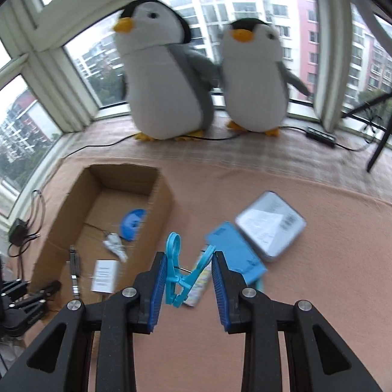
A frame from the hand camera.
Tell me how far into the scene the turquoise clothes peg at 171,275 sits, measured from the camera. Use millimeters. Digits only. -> 113
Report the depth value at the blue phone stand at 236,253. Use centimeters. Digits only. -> 20
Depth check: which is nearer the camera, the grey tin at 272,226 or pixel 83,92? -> grey tin at 272,226
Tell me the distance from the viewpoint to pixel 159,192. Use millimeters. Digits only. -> 228
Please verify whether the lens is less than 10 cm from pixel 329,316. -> No.
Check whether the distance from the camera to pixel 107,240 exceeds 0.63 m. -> No.
